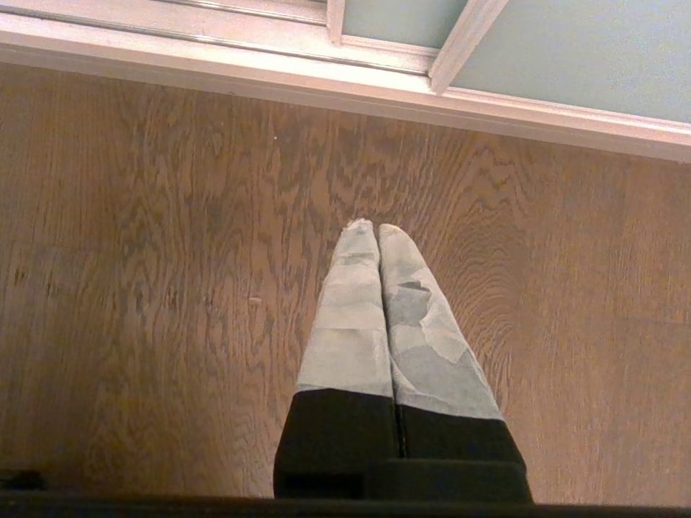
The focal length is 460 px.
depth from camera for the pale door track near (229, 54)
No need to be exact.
0.51 m.
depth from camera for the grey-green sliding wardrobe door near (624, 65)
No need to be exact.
0.43 m.
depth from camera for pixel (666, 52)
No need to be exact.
0.40 m.
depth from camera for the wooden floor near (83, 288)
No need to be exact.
0.55 m.
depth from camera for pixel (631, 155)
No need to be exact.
0.62 m.
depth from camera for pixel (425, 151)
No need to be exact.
0.59 m.
